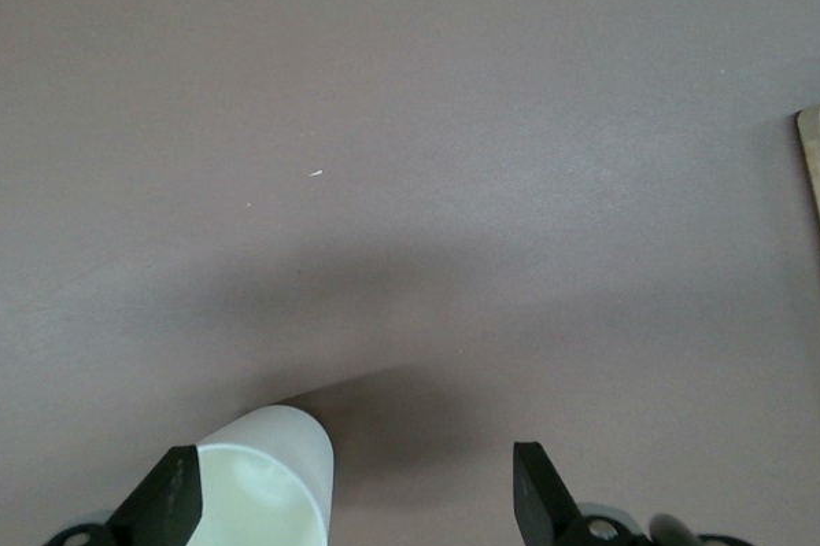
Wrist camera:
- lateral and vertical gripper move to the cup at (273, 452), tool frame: Left: 3.5 cm; down: 2.1 cm.
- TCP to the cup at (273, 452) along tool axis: 4.3 cm.
